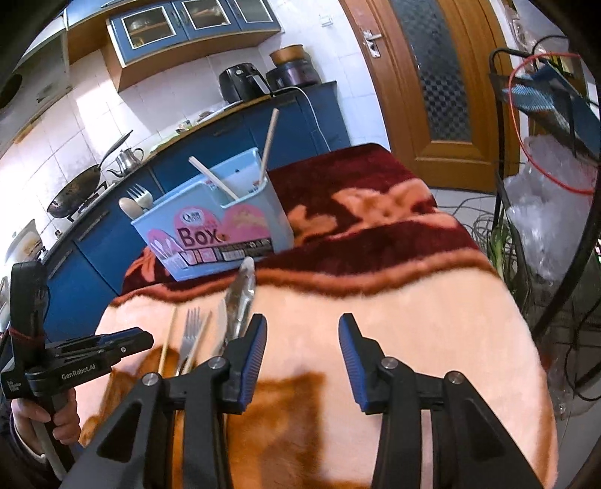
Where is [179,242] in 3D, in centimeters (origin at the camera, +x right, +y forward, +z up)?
(-14.9, 25.3, 2.3)

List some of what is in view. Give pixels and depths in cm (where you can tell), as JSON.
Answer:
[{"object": "utensils", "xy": [221, 323], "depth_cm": 20.6}, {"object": "black wire rack", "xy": [501, 138]}, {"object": "wooden door", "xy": [443, 94], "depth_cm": 80.5}]

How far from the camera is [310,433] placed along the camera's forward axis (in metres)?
0.111

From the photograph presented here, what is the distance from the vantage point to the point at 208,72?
1.031 metres

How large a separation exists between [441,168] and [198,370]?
1.484m

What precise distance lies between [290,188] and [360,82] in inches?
49.75

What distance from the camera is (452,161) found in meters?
1.036

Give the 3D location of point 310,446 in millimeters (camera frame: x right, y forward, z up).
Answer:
(5, 104, -110)

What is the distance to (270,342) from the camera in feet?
0.572

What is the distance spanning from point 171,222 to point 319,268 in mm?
176

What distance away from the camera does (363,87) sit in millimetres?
1098

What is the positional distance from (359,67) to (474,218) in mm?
1107

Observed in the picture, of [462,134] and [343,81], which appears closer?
[462,134]

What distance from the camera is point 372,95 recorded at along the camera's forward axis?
1.111 metres

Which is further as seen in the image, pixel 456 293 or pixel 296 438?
pixel 456 293

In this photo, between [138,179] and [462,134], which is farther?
[462,134]

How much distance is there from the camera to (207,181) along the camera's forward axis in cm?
26.5

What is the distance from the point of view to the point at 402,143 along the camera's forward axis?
1.159m
